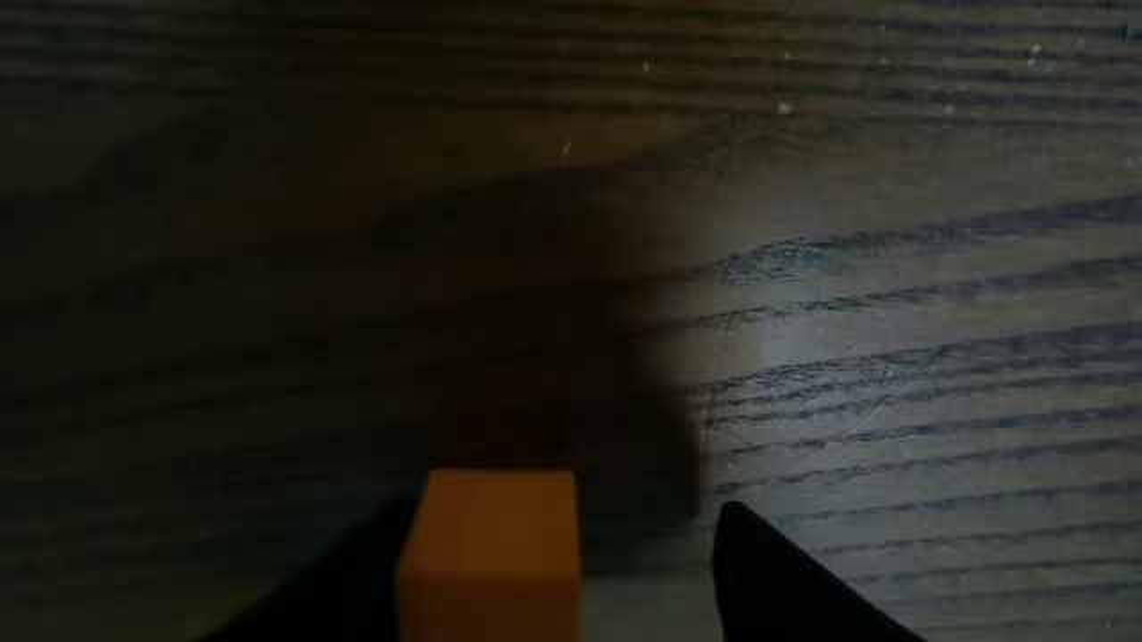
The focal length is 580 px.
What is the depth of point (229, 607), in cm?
10.9
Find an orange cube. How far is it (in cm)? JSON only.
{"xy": [489, 585], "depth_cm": 7.4}
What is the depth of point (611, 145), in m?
0.087
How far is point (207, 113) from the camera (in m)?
0.085
